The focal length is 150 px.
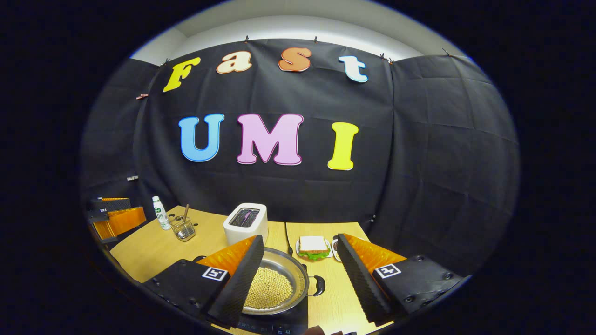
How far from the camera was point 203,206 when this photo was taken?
85.4 centimetres

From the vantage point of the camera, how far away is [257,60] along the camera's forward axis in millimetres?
724

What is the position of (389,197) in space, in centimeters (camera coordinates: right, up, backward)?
(62.6, -20.4, -88.5)

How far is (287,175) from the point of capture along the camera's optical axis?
2.810 feet

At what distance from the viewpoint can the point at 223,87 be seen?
73.2 cm

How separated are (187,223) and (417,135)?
1409 millimetres

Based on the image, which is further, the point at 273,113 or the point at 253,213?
the point at 273,113

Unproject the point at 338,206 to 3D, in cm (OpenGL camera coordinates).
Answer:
(25.2, -25.3, -91.3)

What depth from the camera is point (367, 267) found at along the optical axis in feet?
0.236

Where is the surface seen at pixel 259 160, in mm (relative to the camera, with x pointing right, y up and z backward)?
(-222, 71, -834)

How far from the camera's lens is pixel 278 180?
33.76 inches

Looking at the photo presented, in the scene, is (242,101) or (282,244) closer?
(282,244)

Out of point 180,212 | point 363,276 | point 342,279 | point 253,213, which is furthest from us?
point 180,212

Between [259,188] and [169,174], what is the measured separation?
0.649 meters

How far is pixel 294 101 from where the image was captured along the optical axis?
0.795 meters

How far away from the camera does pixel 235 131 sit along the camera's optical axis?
0.811 metres

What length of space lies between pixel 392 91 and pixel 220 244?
4.937 feet

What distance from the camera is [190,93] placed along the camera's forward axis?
655 mm

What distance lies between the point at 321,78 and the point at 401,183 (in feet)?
3.046

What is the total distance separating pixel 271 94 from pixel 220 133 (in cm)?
40.4

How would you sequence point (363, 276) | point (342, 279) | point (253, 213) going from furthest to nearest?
point (253, 213) → point (342, 279) → point (363, 276)

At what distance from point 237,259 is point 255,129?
81.8cm

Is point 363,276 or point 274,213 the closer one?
point 363,276
